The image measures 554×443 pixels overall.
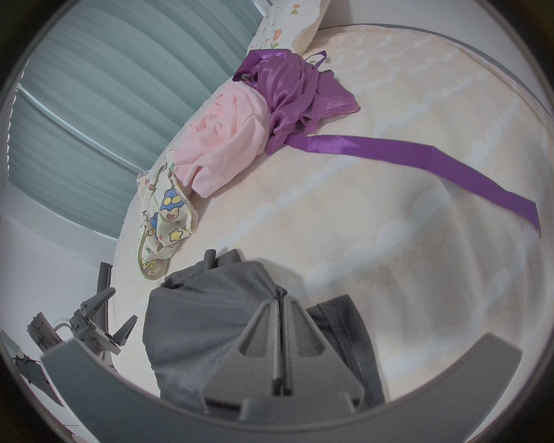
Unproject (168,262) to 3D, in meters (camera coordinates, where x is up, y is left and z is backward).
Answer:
(-0.071, 0.189, -0.223)

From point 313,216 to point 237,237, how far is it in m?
0.084

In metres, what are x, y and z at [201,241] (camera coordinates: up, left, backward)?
(-0.027, 0.102, -0.190)

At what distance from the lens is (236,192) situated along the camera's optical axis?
185 millimetres

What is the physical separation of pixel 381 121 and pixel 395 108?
0.100 feet

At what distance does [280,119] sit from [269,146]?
0.035 m

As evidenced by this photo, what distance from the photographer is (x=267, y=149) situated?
0.173 meters

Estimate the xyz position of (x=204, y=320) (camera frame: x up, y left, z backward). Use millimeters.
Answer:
(-98, 72, -124)

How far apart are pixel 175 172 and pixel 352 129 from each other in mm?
240

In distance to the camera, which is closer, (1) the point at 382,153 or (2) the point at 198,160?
(1) the point at 382,153

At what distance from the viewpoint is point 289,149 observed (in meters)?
0.163

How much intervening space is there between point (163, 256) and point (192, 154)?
16.9 cm

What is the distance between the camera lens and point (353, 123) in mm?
126

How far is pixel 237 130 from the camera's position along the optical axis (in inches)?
5.61

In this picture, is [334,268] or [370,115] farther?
[370,115]

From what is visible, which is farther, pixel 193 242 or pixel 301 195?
pixel 193 242

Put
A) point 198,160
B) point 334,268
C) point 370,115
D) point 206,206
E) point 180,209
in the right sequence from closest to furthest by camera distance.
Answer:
point 334,268 < point 370,115 < point 198,160 < point 180,209 < point 206,206

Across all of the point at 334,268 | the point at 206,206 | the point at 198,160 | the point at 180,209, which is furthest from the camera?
the point at 206,206

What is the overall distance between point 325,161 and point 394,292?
0.120 metres

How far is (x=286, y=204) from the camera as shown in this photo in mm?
138

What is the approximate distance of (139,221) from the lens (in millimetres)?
229

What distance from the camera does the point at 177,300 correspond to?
15.1 centimetres

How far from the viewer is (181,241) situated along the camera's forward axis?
0.719 feet
